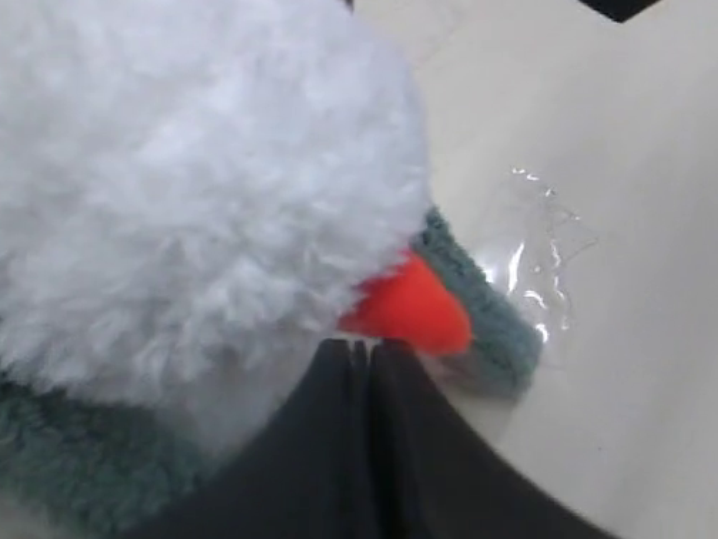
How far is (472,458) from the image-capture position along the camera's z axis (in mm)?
80

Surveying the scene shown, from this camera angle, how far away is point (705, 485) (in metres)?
0.268

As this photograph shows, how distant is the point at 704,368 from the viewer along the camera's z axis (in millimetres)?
295

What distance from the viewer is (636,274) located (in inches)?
12.54

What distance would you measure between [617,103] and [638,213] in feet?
0.251

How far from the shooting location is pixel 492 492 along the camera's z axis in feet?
0.238

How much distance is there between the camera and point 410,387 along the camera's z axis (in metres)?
0.098

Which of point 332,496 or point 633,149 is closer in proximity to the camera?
point 332,496

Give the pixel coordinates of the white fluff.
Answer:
[164, 168]

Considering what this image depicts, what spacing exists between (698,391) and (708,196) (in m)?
0.112

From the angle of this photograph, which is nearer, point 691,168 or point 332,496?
point 332,496

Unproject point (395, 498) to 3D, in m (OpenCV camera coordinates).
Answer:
(0.004, 0.024, 0.074)

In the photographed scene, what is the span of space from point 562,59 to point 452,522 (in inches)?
14.81

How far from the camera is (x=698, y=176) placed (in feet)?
1.169

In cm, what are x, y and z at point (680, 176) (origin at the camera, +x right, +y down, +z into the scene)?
(16.4, -4.8, 35.5)

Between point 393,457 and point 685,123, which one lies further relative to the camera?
point 685,123

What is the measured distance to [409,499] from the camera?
0.070 meters

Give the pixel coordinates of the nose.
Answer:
(406,308)

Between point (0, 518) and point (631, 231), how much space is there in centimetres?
28.3
